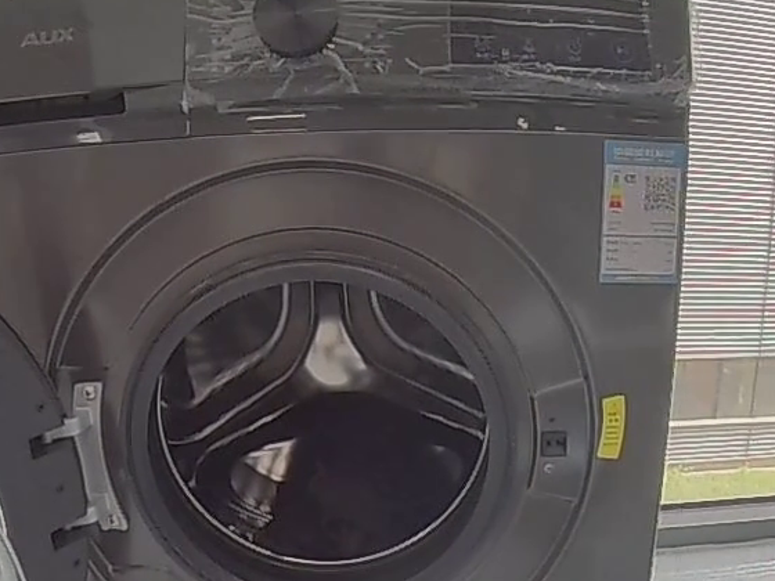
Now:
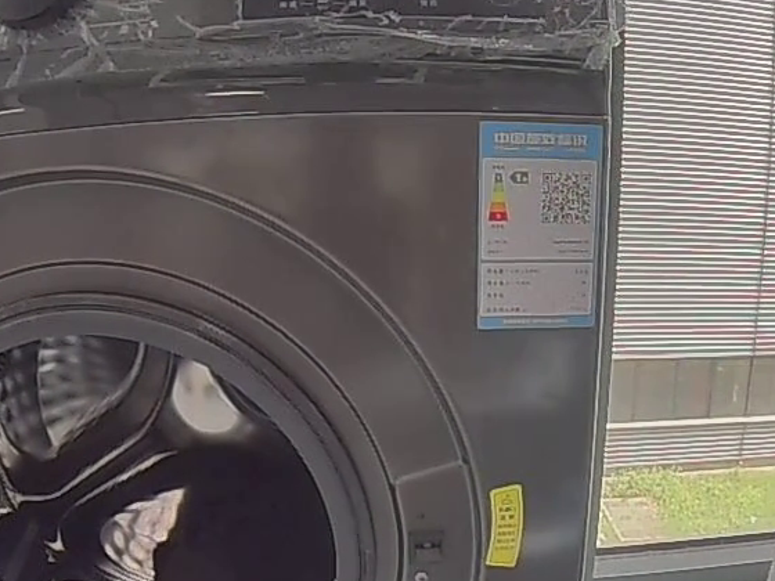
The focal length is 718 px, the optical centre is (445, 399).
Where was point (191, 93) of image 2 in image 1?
[411, 111]
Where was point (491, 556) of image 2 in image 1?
[601, 450]
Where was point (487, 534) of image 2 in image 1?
[599, 434]
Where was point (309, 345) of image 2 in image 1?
[480, 292]
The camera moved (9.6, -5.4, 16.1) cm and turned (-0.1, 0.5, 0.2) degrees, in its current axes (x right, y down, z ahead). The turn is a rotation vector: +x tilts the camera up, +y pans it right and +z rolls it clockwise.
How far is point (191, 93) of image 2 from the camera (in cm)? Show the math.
Match in image 1: (411, 111)
Lens distortion: too large to triangulate
Estimated depth ~ 32.7 cm
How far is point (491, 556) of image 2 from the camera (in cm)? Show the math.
Match in image 1: (601, 450)
Lens distortion: small
Without the rotation = (601, 450) rotated by (0.1, -0.5, -0.2) degrees = (595, 448)
Disparity in y = 448 - 556 = -108 px
Pixels from centre = 448 - 399 = 49 px
Depth = (focal length * move down - pixels from centre * move ahead) / disparity = (718 * (-5.4) - 49 * 16.1) / (-108) = (-3877.2 - 788.9) / (-108) = -4666.1 / (-108) = 43.2 cm
